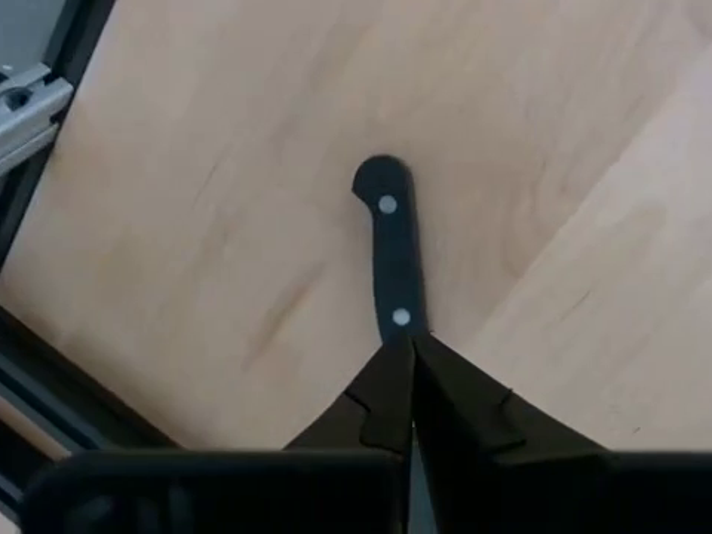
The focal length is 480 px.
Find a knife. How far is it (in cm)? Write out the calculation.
Location: (389, 244)
Endpoints: (372, 250), (419, 241)
Span in the image = √((419 - 372)² + (250 - 241)²) = 48 px
Real span ≈ 1.6 cm
Distance = focal length · real span / span in the image = 480 · 1.6 / 48 = 16.0 cm
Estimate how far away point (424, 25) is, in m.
0.160
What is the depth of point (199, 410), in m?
0.205
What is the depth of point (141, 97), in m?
0.187
